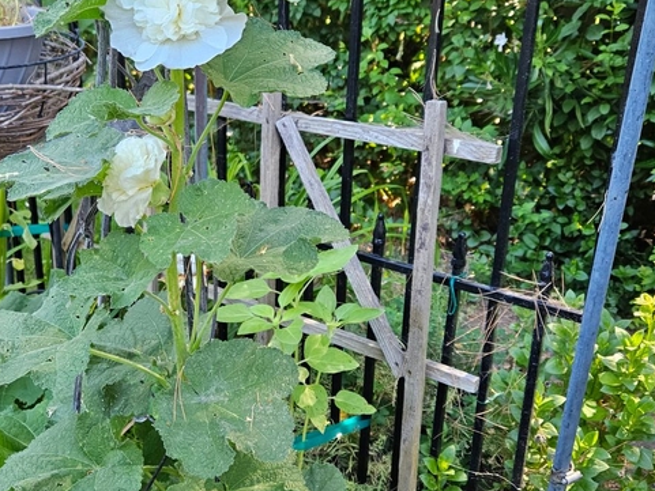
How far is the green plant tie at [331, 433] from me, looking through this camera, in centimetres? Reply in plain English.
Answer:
The green plant tie at [331, 433] sits about 155.4 centimetres away.
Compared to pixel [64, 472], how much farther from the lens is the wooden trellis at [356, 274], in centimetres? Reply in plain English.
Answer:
Around 59.5 centimetres, I think.
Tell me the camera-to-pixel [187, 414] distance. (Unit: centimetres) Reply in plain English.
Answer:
Somewhere near 94.7 centimetres.
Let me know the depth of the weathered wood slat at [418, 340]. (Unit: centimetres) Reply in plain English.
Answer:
Its depth is about 150.2 centimetres.
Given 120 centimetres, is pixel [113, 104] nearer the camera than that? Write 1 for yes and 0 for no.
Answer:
1
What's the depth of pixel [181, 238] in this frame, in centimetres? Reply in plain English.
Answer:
It's roughly 86.5 centimetres from the lens.
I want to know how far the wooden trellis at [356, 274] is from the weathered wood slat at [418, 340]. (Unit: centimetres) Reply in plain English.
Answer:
I get 16.0 centimetres.
